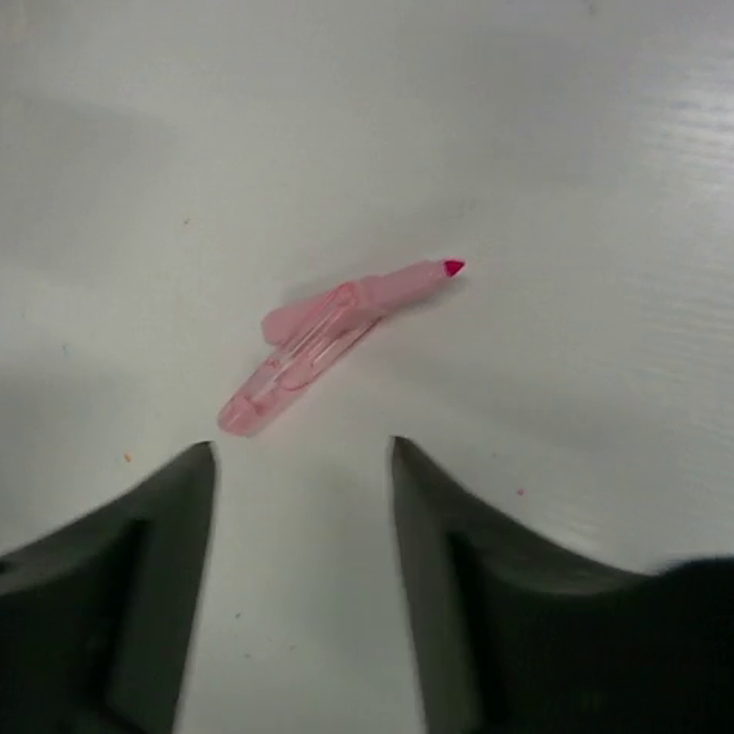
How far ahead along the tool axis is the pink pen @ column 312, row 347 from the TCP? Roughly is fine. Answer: 8 cm.
